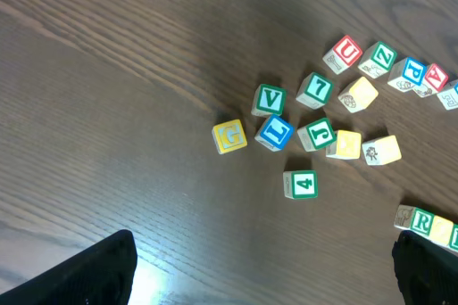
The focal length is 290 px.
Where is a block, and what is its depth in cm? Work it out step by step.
Location: (359, 94)
Edge pixels: (346, 107), (370, 83)
Size in the image = √((370 − 346)² + (107 − 83)²) = 34 px
Actual size ≈ 4.1 cm
Depth = focal length × actual size / size in the image = 290 × 4.1 / 34 = 35.0 cm
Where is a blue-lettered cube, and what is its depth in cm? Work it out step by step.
Location: (273, 136)
Edge pixels: (266, 147), (283, 121)
Size in the image = √((283 − 266)² + (147 − 121)²) = 31 px
Actual size ≈ 3.5 cm
Depth = focal length × actual size / size in the image = 290 × 3.5 / 31 = 32.7 cm
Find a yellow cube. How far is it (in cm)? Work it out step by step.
Location: (229, 139)
Edge pixels: (214, 141), (244, 132)
Size in the image = √((244 − 214)² + (141 − 132)²) = 31 px
Actual size ≈ 3.3 cm
Depth = focal length × actual size / size in the image = 290 × 3.3 / 31 = 30.9 cm
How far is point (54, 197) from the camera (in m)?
0.29
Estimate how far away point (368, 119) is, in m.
0.38
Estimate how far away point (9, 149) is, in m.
0.29
